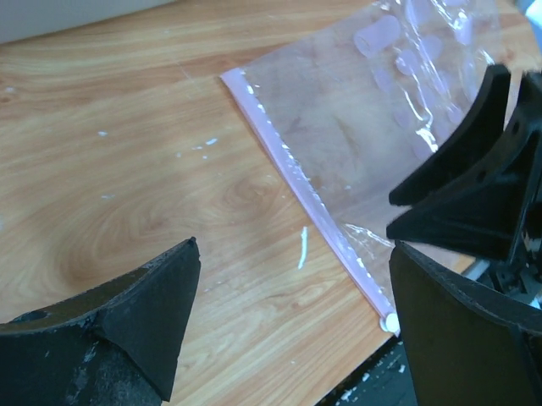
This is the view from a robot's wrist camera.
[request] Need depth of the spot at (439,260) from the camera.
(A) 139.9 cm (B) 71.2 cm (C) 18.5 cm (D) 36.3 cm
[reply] D
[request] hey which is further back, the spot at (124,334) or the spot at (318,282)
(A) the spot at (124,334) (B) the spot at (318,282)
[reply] B
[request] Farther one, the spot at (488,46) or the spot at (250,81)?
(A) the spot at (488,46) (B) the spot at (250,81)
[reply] A
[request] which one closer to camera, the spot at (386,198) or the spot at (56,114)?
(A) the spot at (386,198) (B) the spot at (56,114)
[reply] B
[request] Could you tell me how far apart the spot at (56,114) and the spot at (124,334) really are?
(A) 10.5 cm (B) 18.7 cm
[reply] B
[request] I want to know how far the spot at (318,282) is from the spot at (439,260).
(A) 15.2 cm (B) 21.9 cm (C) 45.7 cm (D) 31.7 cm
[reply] A
